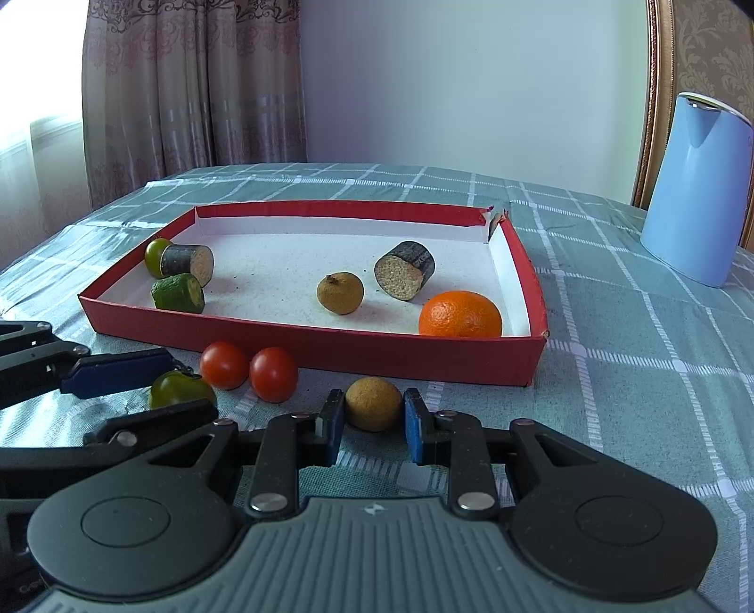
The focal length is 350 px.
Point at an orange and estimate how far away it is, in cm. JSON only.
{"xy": [451, 313], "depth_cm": 17.6}
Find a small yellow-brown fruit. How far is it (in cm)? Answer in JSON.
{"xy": [372, 401], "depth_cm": 13.6}
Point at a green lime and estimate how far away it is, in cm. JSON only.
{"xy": [153, 254], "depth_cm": 26.3}
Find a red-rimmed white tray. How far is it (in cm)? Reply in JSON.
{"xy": [273, 252], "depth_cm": 31.1}
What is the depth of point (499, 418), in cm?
16.3
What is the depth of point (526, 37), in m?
0.72
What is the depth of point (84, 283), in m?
0.28
